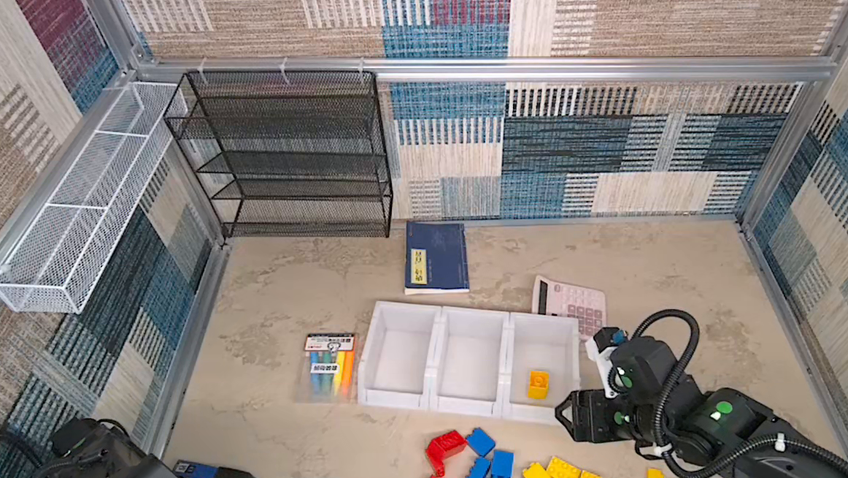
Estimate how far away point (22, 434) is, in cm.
71.5
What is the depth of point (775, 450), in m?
0.520
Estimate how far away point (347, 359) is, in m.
1.001
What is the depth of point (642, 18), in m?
0.914
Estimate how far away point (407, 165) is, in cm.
115.4
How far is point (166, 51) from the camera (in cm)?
94.0
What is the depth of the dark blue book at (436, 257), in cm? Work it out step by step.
Edges: (406, 257), (467, 257)
Real size ≈ 12.7 cm
Size in the image = 467 - 406 = 61 px
Focal length ≈ 550 px
Distance = focal length · real size / size in the image = 550 · 12.7 / 61 = 114.5 cm
